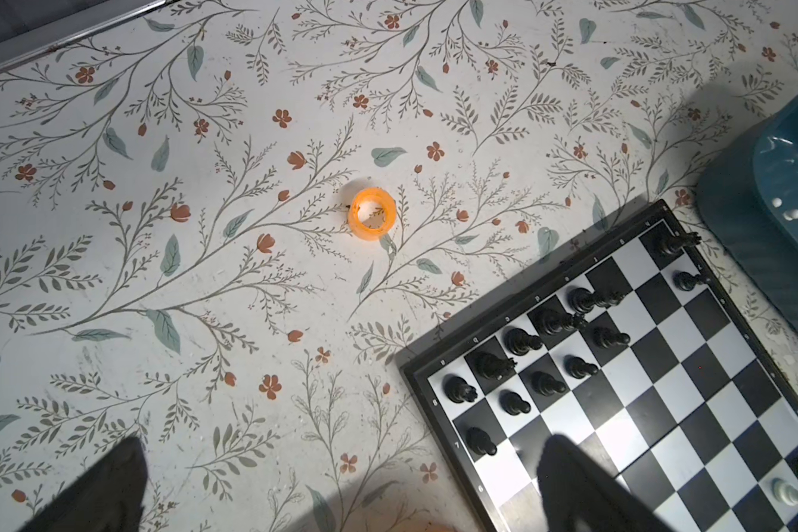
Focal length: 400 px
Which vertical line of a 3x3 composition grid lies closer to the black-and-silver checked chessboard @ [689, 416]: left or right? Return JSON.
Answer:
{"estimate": "right"}
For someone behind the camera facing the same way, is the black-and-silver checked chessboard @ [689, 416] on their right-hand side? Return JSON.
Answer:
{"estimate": "yes"}
